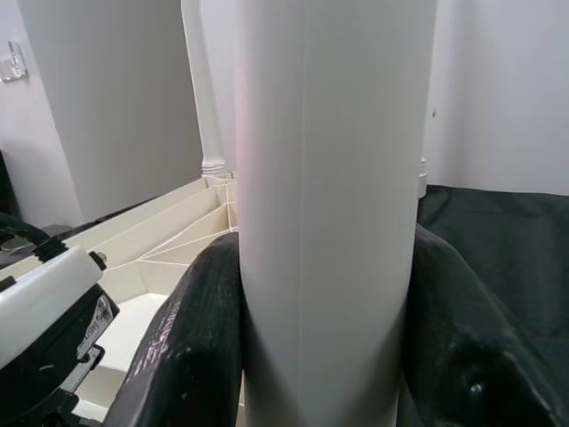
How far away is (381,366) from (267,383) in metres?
0.02

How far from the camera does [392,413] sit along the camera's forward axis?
0.07m

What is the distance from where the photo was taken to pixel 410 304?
6.7 centimetres

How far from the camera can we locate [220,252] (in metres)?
0.07

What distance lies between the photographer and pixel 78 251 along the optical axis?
0.401 ft

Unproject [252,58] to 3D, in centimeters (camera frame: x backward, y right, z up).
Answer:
(-6.0, -0.6, 2.5)

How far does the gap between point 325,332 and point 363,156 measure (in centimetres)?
3.0

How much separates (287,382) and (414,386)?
0.074 ft

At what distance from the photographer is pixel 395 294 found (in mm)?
63

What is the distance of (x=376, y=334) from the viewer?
0.06 meters

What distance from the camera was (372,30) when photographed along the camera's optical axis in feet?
0.18

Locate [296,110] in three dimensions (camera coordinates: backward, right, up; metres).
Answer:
(-0.057, 0.002, 0.016)

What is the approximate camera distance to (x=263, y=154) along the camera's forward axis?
0.06m

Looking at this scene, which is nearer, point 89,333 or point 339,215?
point 339,215

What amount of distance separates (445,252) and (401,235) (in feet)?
0.04

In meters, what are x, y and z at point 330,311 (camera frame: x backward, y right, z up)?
(-0.060, 0.007, -0.017)

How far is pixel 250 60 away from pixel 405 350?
59 mm

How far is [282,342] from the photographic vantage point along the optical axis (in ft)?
0.21

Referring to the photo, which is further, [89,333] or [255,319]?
[89,333]
